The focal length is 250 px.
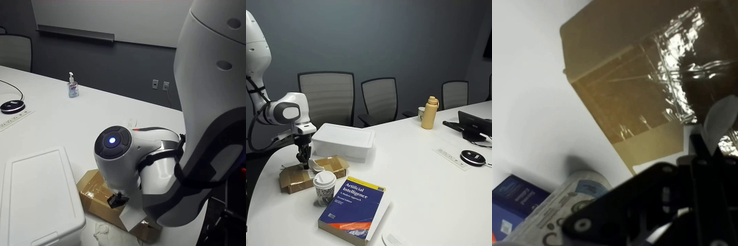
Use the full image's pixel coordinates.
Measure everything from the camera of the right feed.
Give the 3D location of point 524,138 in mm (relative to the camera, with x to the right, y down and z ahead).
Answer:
(-100, 18, 303)

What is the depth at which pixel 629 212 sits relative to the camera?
0.095m

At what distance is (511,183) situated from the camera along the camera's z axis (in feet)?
1.094

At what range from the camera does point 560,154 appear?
0.292m

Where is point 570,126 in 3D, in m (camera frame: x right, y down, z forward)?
(-0.044, 0.004, 0.267)

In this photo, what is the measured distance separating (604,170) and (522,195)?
114mm

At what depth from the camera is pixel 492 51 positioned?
25.8cm

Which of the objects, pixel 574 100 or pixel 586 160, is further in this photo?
pixel 586 160

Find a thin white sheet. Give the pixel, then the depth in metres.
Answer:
(723, 116), 0.141 metres

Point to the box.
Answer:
(708, 85)

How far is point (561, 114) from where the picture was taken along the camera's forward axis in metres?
0.264

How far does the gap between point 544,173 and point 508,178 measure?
0.170ft

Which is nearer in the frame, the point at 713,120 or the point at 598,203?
the point at 598,203

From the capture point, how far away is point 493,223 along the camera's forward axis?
33.4 centimetres

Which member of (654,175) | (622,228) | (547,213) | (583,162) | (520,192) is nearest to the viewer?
(622,228)

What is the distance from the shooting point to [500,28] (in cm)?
24.2

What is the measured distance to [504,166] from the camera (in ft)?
1.125

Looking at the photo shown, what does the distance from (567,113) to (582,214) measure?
175 mm

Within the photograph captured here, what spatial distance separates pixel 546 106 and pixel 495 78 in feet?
0.188
